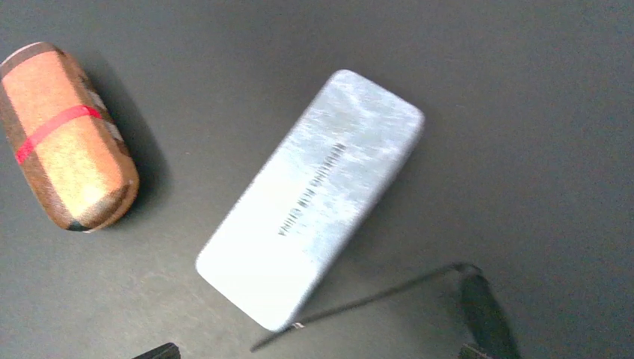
How about the grey case at (324, 177), does it exceed 0.1 m across?

no

How long is the grey case at (324, 177)?

roughly 0.158 m

What is the depth value of the grey case at (324, 177)?

roughly 0.195 m

